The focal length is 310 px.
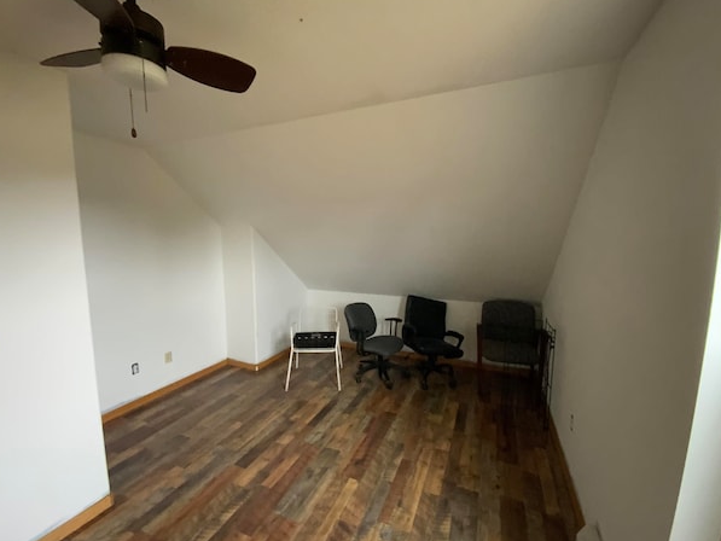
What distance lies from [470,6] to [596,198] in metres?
1.28

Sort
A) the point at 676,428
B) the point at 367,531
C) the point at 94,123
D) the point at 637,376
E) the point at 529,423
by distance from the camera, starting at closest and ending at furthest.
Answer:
the point at 676,428 → the point at 637,376 → the point at 367,531 → the point at 94,123 → the point at 529,423

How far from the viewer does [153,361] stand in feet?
9.61

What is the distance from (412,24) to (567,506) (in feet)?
8.55

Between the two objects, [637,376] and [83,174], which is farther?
[83,174]

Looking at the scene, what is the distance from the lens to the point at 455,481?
199cm

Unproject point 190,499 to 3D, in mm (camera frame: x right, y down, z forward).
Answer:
(-1026, 1378, 1822)

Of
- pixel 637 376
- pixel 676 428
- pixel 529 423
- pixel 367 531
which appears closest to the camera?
pixel 676 428

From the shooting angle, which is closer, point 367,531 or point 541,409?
point 367,531

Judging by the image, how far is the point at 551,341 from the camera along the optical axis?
2.65 m

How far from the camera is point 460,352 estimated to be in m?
3.17

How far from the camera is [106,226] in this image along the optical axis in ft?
8.25

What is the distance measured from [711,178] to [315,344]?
9.99 ft

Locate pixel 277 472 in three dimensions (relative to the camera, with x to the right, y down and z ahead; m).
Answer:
(-0.56, 1.36, 2.04)

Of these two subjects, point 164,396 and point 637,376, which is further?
point 164,396

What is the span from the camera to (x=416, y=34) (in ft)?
4.13

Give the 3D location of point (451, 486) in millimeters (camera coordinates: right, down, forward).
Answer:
(573, 1371, 1949)

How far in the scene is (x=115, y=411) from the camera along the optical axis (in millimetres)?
2631

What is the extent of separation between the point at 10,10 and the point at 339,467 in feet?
9.06

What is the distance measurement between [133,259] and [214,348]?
4.47 ft

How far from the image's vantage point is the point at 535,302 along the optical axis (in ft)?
11.1

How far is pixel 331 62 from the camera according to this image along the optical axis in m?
1.44

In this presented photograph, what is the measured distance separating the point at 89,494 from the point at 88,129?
2438mm
